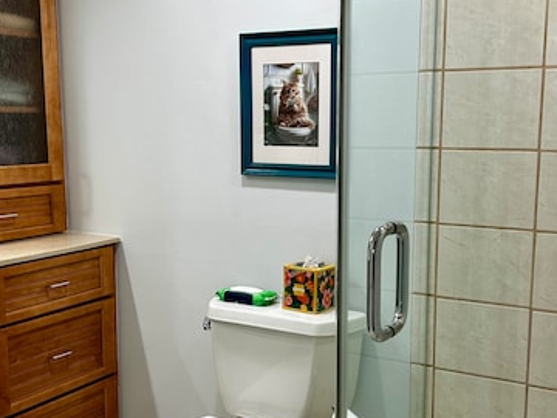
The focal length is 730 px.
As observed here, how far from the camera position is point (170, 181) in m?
2.42

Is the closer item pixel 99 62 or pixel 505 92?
pixel 505 92

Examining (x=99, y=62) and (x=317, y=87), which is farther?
(x=99, y=62)

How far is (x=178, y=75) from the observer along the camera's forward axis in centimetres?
236

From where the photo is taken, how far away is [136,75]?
245 centimetres

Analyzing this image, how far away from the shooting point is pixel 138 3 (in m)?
2.42

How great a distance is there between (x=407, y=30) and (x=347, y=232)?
1.91ft

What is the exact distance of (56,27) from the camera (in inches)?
102

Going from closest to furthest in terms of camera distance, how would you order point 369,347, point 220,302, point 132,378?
point 369,347 → point 220,302 → point 132,378

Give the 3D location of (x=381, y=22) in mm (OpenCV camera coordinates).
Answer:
(211, -380, 1492)

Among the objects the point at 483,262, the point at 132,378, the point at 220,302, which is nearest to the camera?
the point at 483,262

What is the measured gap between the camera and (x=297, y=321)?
1983mm

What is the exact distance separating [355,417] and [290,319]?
0.55 m

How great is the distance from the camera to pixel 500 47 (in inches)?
69.3

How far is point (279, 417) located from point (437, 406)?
1.48 ft

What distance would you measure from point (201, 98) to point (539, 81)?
1055 mm

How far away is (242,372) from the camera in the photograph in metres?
2.11

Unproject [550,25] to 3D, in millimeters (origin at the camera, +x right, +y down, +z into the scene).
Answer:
(634, -427, 1697)

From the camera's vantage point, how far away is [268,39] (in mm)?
2166

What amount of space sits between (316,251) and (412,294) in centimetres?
39

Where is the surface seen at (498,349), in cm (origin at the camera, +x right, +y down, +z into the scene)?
(56, 36, 183)

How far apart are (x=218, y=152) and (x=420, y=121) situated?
74 cm

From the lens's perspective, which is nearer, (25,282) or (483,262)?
(483,262)
